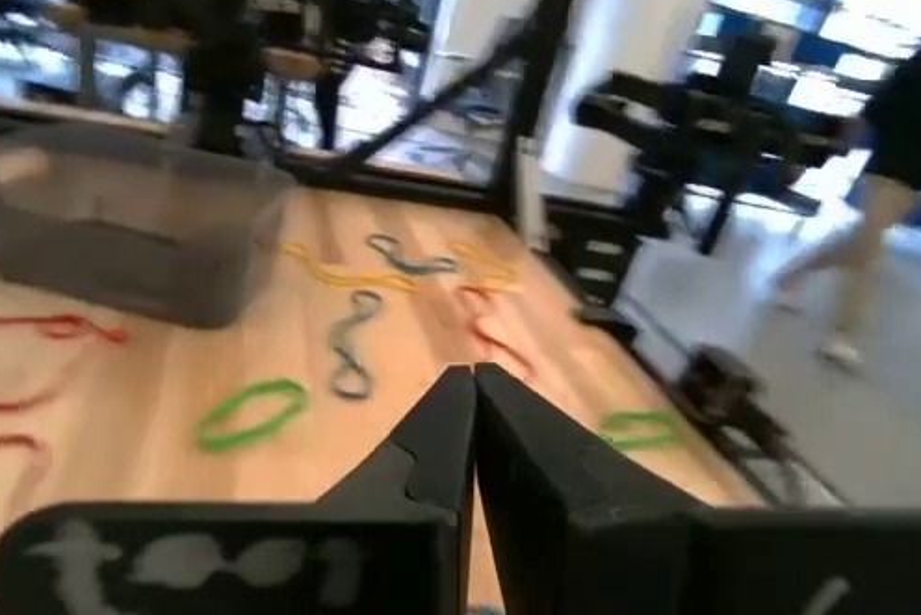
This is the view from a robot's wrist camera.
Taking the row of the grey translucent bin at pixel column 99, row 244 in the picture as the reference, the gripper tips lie below it.
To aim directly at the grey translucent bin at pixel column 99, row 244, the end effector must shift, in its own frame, down.
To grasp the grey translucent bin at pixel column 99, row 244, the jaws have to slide left.
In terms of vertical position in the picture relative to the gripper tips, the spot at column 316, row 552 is further down.
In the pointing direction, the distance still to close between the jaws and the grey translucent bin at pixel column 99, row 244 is 27.4 centimeters.
